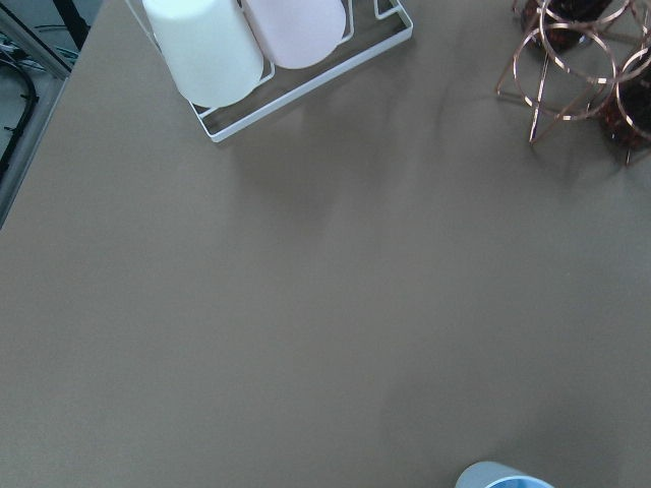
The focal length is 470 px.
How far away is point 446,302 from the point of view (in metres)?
0.419

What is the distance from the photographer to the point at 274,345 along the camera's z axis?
42.0cm

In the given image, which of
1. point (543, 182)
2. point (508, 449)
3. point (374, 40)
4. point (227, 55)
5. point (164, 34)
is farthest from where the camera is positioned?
point (374, 40)

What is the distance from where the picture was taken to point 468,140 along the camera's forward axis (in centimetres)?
44.3

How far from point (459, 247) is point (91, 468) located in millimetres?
377

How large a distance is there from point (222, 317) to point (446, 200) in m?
0.230

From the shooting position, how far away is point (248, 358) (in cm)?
41.9

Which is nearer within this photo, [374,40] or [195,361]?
[195,361]

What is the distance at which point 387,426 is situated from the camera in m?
0.403

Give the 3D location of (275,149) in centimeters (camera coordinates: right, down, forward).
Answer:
(-4.9, -9.2, 45.2)

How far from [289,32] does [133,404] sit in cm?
33.7

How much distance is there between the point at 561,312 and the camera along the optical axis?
0.412 m

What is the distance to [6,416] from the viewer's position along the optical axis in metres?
0.420

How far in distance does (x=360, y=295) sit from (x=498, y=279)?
123mm

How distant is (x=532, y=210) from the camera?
429mm

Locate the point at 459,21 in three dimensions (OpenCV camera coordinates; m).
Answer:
(0.131, -0.221, 0.464)

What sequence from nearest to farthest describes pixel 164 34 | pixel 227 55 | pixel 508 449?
pixel 164 34 < pixel 227 55 < pixel 508 449

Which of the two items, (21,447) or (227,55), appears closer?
(227,55)

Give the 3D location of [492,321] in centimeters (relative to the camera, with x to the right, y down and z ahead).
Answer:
(14.6, 6.6, 41.4)

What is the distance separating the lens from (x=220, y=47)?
1.096 ft

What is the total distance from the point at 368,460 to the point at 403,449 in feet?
0.100

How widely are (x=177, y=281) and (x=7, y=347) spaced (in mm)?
167
